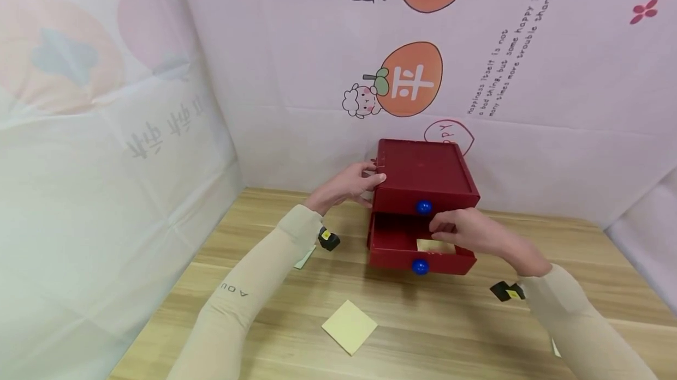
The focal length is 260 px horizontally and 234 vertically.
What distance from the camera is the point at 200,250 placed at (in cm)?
63.3

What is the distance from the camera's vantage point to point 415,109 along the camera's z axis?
0.565 m

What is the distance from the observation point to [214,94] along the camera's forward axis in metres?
0.593

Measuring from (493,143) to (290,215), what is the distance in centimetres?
49.4

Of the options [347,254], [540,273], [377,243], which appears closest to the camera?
[540,273]

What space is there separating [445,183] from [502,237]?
156 millimetres

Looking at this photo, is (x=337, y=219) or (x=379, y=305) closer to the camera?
(x=379, y=305)

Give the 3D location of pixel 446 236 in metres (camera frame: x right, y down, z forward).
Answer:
(0.190, 0.092, 0.460)

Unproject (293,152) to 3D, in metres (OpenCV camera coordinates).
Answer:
(-0.118, -0.111, 0.686)

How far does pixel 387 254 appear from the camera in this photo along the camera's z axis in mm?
482

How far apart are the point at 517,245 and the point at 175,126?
61.3cm

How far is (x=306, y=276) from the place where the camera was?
574mm

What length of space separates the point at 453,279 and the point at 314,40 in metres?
0.613

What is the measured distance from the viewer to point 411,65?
496 millimetres

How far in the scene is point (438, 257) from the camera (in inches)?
18.29

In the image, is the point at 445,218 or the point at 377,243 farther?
the point at 377,243

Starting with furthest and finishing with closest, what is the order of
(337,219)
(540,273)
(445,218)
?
1. (337,219)
2. (445,218)
3. (540,273)

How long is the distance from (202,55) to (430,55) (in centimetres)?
45.0

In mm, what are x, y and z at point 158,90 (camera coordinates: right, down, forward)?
(-309, -191, 443)

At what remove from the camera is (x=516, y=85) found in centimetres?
49.7

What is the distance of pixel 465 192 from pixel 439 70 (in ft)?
0.867

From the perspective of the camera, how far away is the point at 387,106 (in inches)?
22.20

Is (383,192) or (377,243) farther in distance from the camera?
(377,243)
